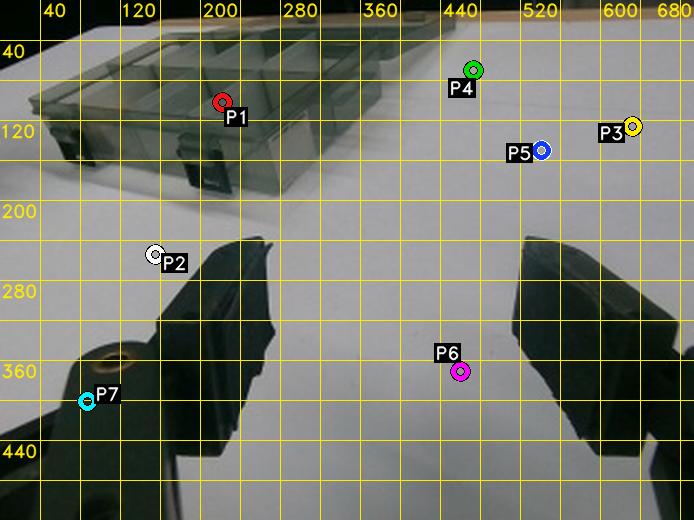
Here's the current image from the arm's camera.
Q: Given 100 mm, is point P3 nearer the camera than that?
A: No.
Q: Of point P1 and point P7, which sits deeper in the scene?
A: Point P1.
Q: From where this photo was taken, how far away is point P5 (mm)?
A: About 241 mm.
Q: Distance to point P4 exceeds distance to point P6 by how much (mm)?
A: About 178 mm.
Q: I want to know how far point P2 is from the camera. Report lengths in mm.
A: About 228 mm.
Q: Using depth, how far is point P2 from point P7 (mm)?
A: About 179 mm.
